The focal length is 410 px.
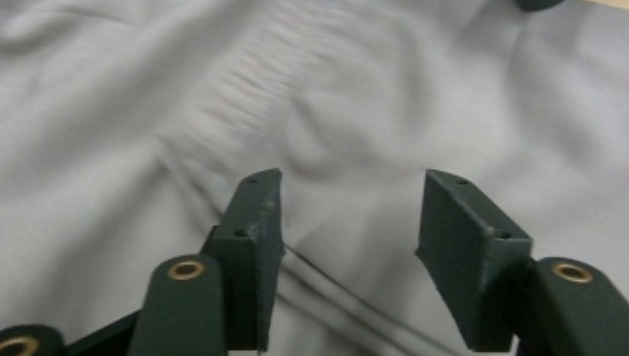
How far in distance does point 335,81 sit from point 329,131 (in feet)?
0.08

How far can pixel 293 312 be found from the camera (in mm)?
135

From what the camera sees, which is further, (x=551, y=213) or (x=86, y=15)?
(x=86, y=15)

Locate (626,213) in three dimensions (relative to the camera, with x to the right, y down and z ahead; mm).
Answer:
(116, 13, 148)

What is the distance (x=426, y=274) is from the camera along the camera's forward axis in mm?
140

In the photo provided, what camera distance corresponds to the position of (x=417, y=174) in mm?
155

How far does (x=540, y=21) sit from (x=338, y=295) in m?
0.16

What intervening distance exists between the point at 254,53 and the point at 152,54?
0.149 feet

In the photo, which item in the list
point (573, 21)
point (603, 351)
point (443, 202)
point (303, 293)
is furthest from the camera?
point (573, 21)

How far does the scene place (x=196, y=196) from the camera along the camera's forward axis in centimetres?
15.2

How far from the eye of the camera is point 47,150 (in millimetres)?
160

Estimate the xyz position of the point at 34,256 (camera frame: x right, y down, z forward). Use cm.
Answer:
(-9.9, 2.8, 14.3)

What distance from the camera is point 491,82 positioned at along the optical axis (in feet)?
0.56

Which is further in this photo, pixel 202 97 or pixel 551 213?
pixel 202 97

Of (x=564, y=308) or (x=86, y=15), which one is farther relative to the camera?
(x=86, y=15)

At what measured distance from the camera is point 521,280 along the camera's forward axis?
71mm

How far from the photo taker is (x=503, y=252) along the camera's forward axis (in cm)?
7.1

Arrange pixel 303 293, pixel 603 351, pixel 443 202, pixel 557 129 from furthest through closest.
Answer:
pixel 557 129, pixel 303 293, pixel 443 202, pixel 603 351

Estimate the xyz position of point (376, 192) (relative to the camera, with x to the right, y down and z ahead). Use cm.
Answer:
(2.3, 0.6, 15.2)

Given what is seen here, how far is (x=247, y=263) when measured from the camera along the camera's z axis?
0.240 ft

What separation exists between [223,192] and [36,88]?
0.318ft

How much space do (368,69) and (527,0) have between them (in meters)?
0.07

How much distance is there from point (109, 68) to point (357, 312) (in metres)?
0.14
